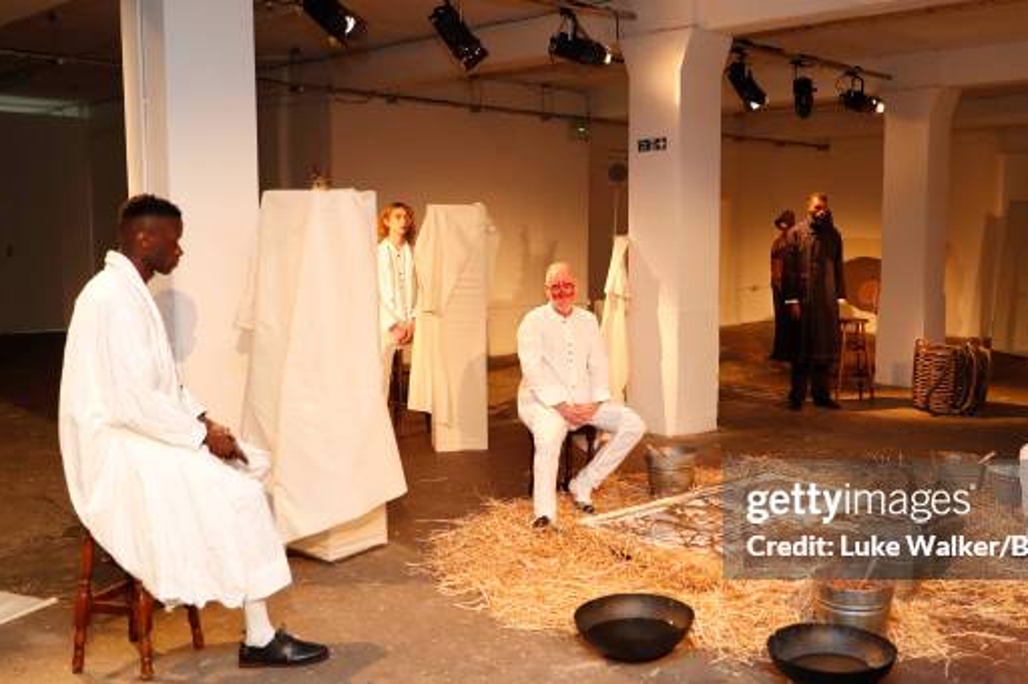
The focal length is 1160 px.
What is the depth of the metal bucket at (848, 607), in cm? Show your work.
Edge pixels: (812, 595), (891, 609)
Actual size ≈ 26.9 cm
Apparent size = √((891 - 812)² + (609 - 595)²) = 80 px
Distance from the camera = focal length · actual size / apparent size = 1160 · 26.9 / 80 = 390.1 cm
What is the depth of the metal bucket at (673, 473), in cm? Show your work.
Edge pixels: (670, 444), (670, 495)
Actual size ≈ 26.5 cm
Apparent size = 495 - 444 = 51 px
Distance from the camera = focal length · actual size / apparent size = 1160 · 26.5 / 51 = 602.7 cm
